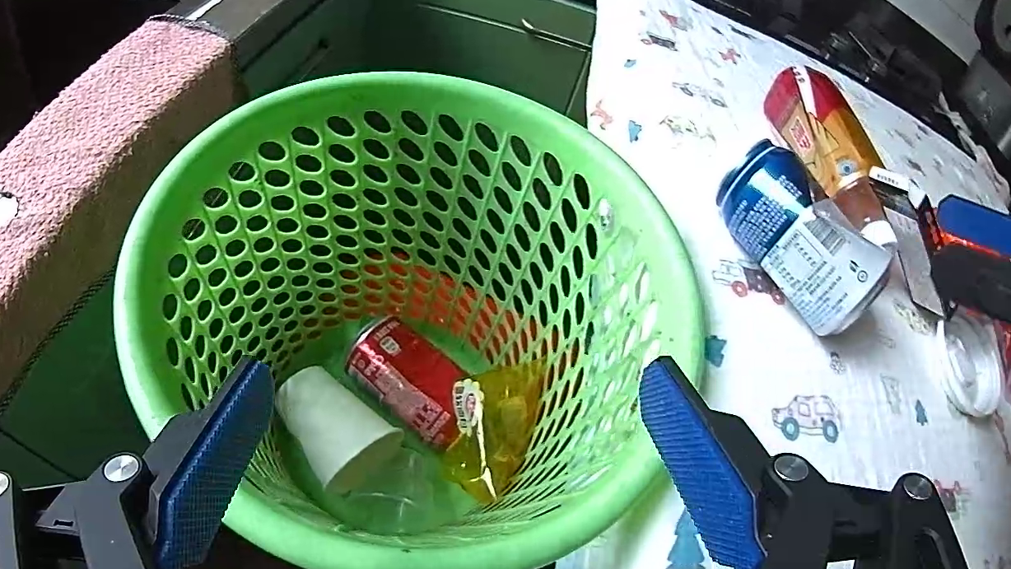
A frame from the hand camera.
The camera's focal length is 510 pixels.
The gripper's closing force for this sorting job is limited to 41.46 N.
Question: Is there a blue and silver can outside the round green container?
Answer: Yes, a blue and silver can is lying outside it.

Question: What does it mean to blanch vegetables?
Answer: Boil briefly, then cool in ice water

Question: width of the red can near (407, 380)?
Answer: My estimate is 0.058 m.

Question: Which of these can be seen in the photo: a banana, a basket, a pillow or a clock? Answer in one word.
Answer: Basket

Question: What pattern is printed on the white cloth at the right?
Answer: The cloth is printed with small vehicles and trees.

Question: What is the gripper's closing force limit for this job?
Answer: The closing force is limited to 41.46 N.

